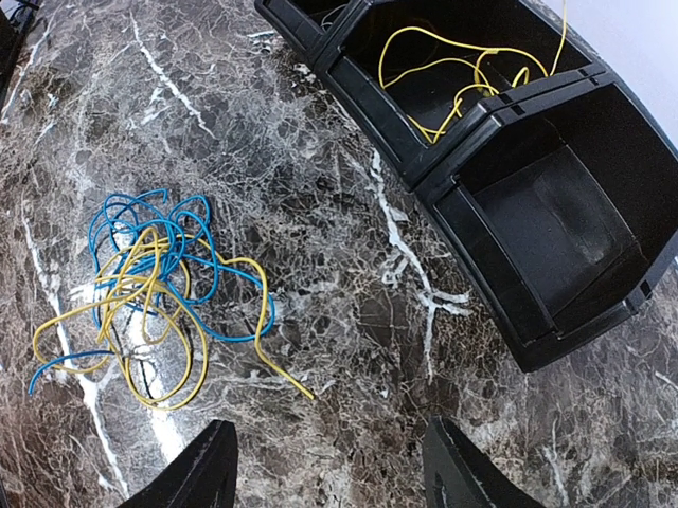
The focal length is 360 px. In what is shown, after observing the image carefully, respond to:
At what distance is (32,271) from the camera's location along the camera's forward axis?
0.689 feet

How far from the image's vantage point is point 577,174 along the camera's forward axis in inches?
9.47

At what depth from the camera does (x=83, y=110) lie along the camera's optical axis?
26.8 cm

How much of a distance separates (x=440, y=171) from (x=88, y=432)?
259mm

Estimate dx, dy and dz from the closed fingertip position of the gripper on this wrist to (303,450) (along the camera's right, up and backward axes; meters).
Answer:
(-0.014, -0.053, -0.082)

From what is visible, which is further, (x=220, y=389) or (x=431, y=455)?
(x=220, y=389)

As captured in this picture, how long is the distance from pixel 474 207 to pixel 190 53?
0.289 m

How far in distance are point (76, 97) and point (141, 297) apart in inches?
9.36

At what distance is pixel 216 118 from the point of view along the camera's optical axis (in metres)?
0.258

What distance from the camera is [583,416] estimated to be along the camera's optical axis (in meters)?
0.178

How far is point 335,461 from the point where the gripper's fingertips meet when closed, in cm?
10.0

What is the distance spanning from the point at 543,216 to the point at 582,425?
0.146m

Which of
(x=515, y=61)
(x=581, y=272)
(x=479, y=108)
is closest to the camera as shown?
(x=479, y=108)

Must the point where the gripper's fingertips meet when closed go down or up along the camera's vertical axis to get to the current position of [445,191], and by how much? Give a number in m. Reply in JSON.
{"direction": "up", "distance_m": 0.086}

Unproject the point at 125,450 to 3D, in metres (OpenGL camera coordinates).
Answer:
(-0.121, -0.116, -0.170)

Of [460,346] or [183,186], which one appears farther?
[183,186]

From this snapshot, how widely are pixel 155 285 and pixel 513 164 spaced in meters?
0.233

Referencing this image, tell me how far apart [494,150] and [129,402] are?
0.255 metres

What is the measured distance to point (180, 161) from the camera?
0.796ft

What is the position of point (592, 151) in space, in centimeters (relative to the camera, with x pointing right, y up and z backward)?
(21.0, 8.2, -22.8)

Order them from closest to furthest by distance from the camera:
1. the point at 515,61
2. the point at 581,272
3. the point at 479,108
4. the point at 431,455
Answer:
the point at 431,455 < the point at 479,108 < the point at 581,272 < the point at 515,61

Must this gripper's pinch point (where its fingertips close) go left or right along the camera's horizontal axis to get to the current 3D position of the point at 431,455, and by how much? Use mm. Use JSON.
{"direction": "right", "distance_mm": 30}

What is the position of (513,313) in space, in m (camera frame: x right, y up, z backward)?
(0.094, -0.030, -0.168)

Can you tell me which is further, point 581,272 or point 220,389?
point 581,272

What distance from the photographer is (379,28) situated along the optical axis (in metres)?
0.218

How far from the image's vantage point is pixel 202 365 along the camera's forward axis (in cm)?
18.9

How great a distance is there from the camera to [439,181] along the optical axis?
0.186 m
